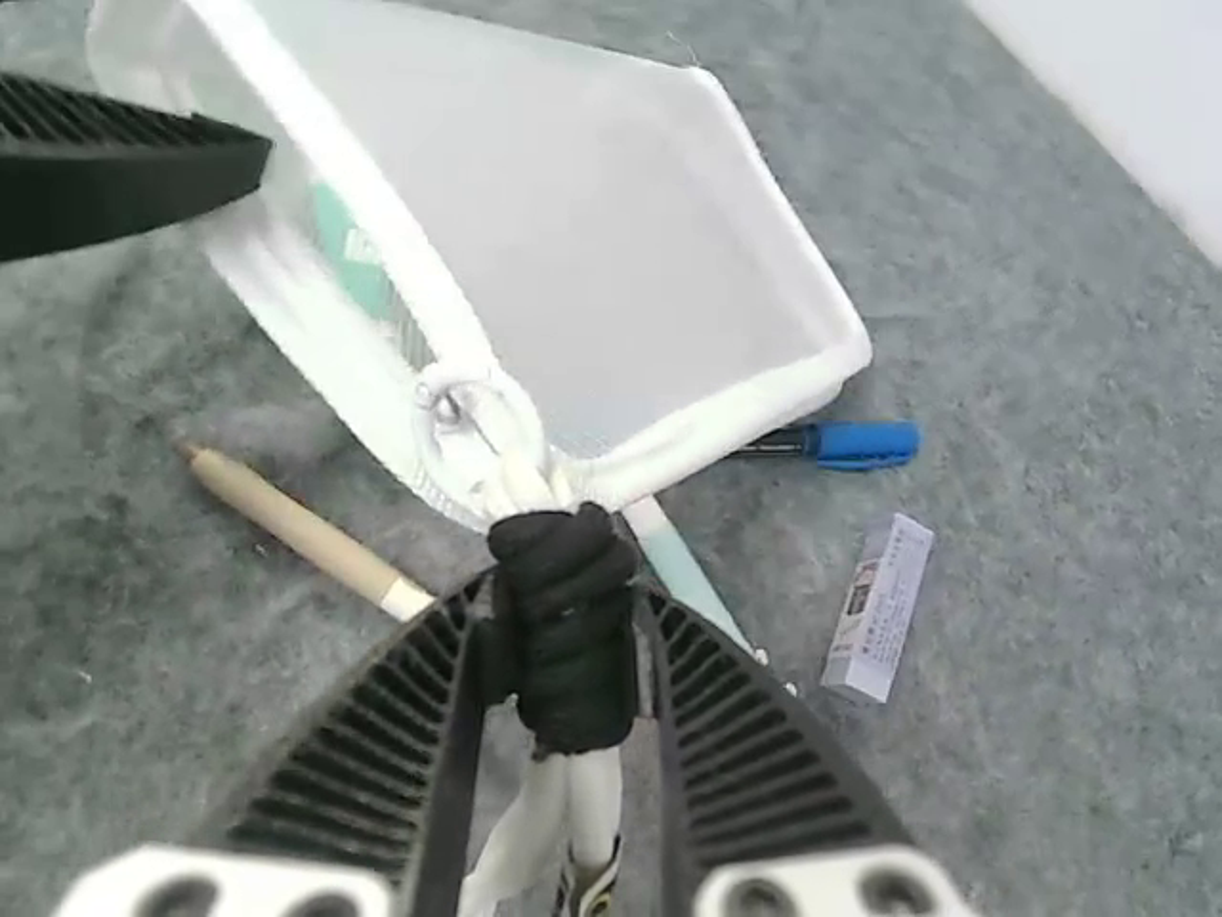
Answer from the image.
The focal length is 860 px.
**Would you mind estimating how wide the small wrapped eraser is (cm)? Just the number.**
2.3

**In three-dimensional space, how far apart are the pale slim stick near x=673, y=554 and the blue pen near x=850, y=446 (cm)? Just the number.**
7.7

**How long is the small wrapped eraser please (cm)? Just the number.**
6.5

**Camera distance of the pale slim stick (cm)? Just the number.**
26.8

